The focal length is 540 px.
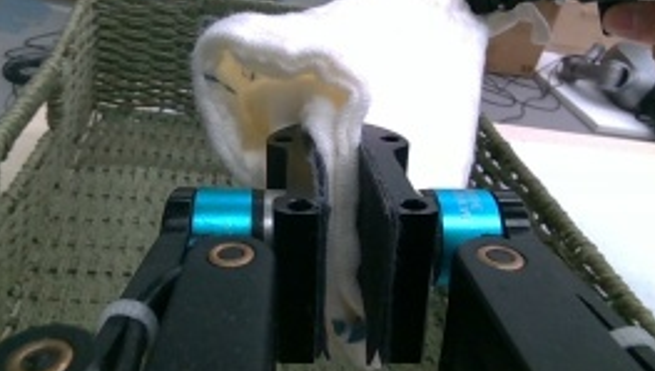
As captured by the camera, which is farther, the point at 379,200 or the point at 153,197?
the point at 153,197

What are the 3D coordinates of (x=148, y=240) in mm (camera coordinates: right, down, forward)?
(-116, 35, 345)

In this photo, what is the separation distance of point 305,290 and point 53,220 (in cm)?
30.8

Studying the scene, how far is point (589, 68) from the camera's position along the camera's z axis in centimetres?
262.5

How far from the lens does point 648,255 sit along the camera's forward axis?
0.48 metres

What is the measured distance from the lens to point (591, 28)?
9.721 feet

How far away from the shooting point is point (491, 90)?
2492mm

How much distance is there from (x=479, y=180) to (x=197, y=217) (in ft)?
0.85

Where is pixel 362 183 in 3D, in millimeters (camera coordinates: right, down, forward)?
(6, -1, 99)

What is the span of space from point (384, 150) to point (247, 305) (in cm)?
4.9

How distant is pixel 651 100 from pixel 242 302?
109.40 inches

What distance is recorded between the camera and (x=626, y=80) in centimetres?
248.8

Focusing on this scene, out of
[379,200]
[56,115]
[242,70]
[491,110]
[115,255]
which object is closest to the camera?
[379,200]

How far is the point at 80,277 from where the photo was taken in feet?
1.01

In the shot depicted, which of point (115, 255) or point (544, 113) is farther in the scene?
point (544, 113)

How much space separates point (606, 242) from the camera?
0.48 meters

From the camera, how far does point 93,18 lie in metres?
0.39

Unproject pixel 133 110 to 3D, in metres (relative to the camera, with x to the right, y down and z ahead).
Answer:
(-0.171, -0.066, 0.459)

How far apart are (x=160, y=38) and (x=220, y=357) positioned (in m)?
0.42

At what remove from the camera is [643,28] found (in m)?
0.29

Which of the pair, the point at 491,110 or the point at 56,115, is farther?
the point at 491,110

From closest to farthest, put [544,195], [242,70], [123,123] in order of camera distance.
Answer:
[242,70], [544,195], [123,123]

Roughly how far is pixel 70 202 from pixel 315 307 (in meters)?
0.32
